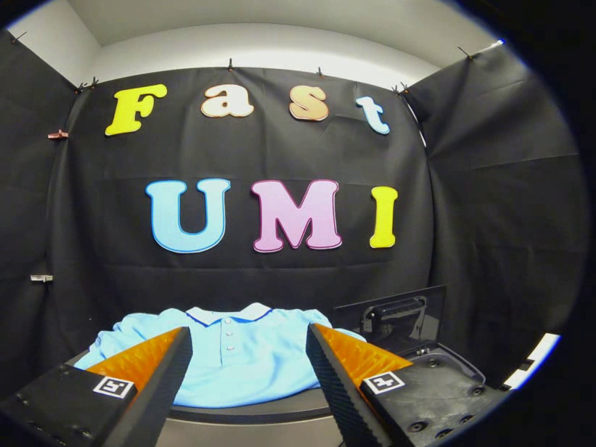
Check: the point at x=392, y=317 nearer than 90 cm to camera? Answer: Yes.
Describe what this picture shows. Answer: A robot gripper with two orange and black fingers reaches toward a light blue collared shirt, in front of a black cloth backdrop with colourful letters spelling "Fast UMI".
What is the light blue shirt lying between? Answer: The two gripper fingers
When you look at this photo, can you tell me which of the two, the point at x=247, y=230 or the point at x=376, y=190, is positioned farther away from the camera that took it? Answer: The point at x=376, y=190.
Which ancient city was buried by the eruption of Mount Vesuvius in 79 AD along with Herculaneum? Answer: Pompeii
